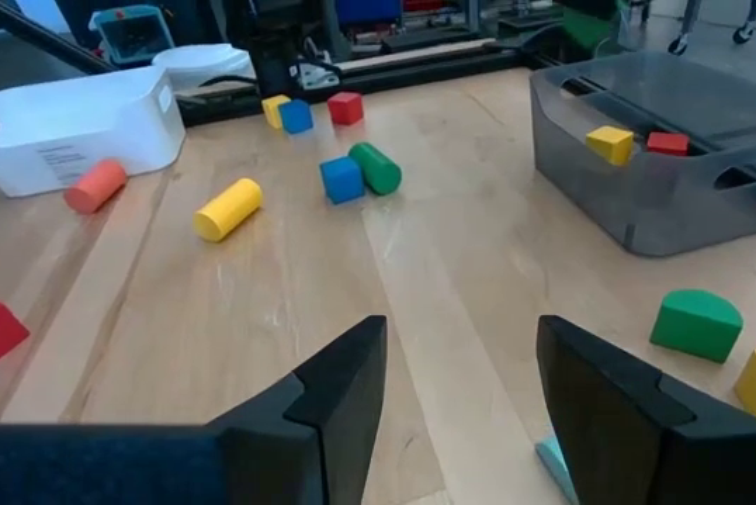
Q1. How far should the jaws open to grab the blue cube located at (340, 172) in millimetres?
A1. 35 millimetres

Q2. Which sits further from the lens, the green block located at (696, 329) or the green cylinder located at (381, 172)?
A2. The green cylinder

